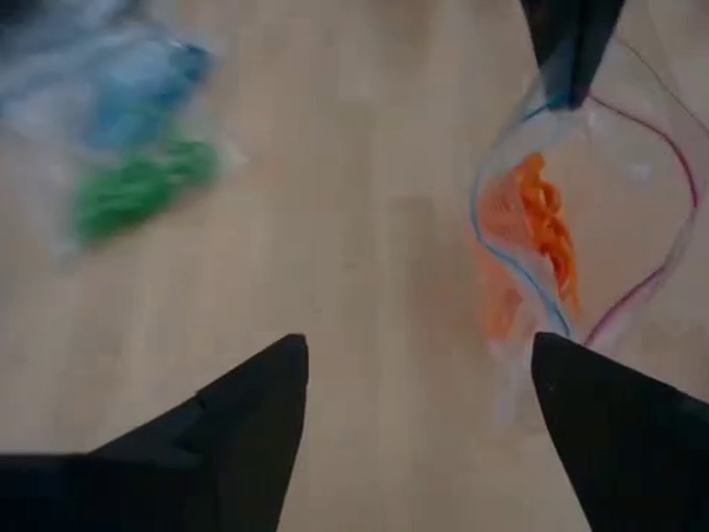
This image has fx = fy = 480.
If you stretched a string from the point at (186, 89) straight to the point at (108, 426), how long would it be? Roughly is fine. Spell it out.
Twenty-seven centimetres

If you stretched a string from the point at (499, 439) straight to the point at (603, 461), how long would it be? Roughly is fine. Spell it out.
Twenty-two centimetres

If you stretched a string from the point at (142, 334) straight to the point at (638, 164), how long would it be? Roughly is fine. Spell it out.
Thirty-nine centimetres

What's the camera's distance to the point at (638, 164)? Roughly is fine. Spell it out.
Thirty-six centimetres

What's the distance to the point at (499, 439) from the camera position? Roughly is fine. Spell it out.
Twenty-eight centimetres

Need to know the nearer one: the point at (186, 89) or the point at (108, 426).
The point at (108, 426)

